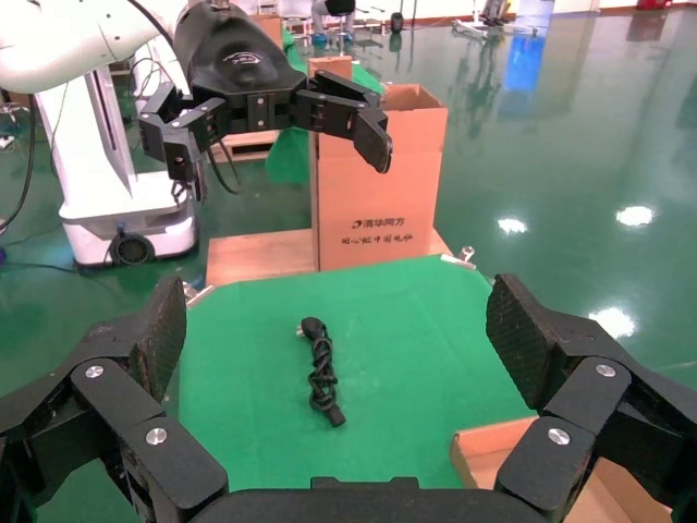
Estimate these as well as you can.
| depth diff the spot at <34, 315> - the spot at <267, 477> | 1.26 m |
| the spot at <120, 307> camera range | 1.91 m |
| the spot at <384, 293> → the spot at <291, 233> length | 1.39 m |
